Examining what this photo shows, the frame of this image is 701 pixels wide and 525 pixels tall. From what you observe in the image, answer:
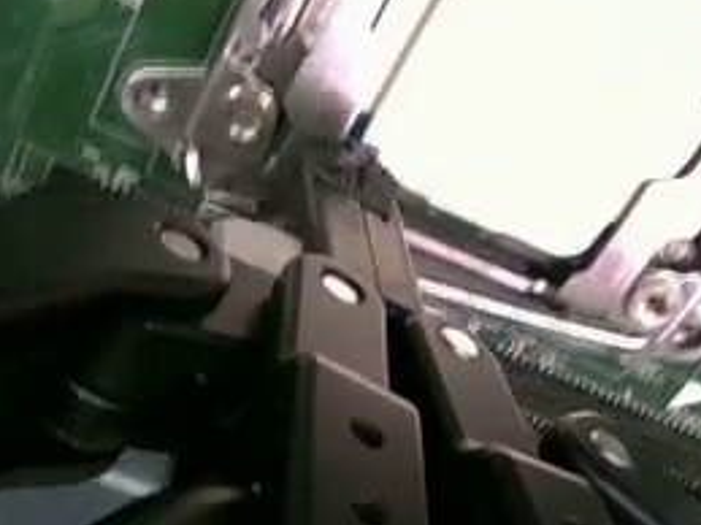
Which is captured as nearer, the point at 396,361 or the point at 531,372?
the point at 396,361

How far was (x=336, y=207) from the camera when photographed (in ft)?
0.460

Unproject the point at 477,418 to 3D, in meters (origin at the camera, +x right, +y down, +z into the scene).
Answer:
(0.013, 0.016, 0.112)

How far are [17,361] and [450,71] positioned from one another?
0.247 ft

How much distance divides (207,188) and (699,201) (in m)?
0.072

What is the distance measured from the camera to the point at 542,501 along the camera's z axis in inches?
3.81

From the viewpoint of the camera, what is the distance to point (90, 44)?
15.0 centimetres

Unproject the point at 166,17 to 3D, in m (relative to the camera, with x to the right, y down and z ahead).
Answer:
(-0.026, -0.034, 0.148)

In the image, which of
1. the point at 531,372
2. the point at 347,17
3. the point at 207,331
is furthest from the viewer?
the point at 531,372

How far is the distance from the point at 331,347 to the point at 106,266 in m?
0.023

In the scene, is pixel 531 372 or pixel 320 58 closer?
pixel 320 58

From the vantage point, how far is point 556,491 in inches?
3.93

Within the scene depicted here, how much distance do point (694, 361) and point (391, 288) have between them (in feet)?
0.249

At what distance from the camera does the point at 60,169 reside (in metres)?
0.159

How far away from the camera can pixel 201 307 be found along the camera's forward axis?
0.359 feet

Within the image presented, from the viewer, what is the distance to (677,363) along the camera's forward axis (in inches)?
7.20

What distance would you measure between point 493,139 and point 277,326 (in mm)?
55

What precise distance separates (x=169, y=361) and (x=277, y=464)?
0.023m

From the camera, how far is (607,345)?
0.587ft

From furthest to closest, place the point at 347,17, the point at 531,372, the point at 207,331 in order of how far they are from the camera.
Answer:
1. the point at 531,372
2. the point at 347,17
3. the point at 207,331

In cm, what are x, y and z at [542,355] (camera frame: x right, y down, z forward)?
(3.1, 1.5, 18.0)

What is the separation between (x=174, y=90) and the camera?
6.02 inches
